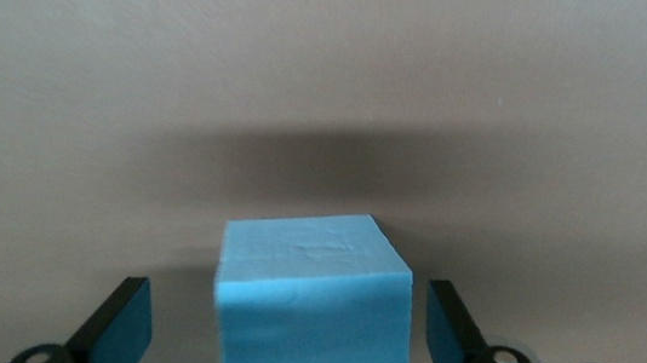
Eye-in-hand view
Operator: Fingertips to the blue block at (311,291), what's the distance?
Robot: From the fingertips, the distance to the blue block at (311,291) comes to 33 mm.
